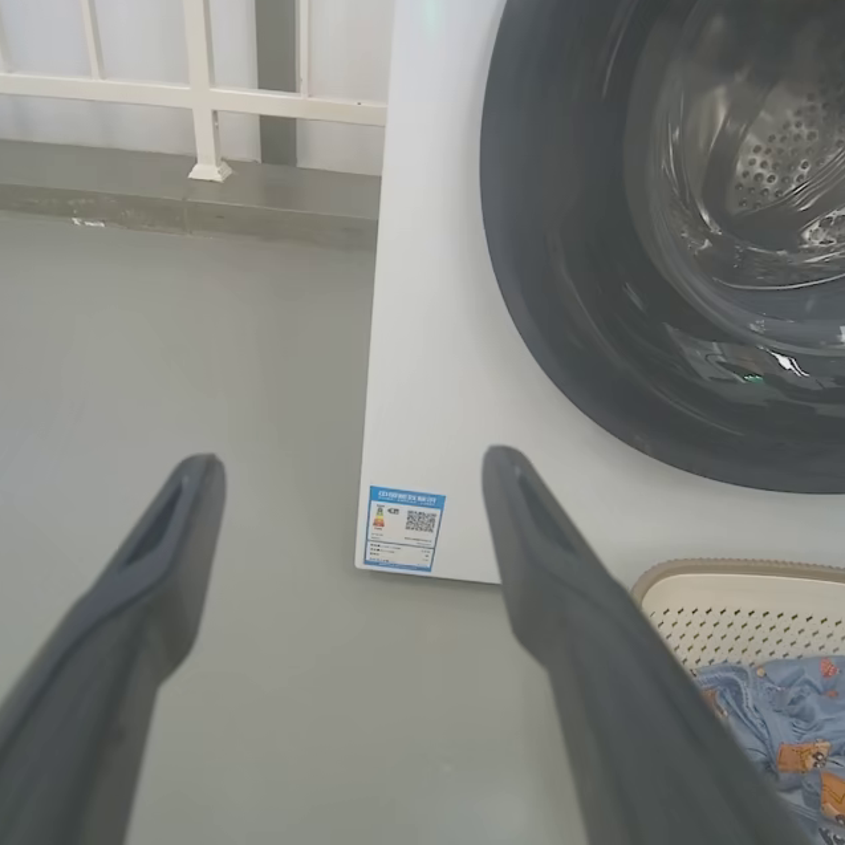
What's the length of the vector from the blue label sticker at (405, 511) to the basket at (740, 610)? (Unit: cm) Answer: about 27.7 centimetres
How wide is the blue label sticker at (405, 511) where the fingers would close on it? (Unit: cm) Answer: about 6.1 centimetres
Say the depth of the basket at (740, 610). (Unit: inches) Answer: about 20.2 inches
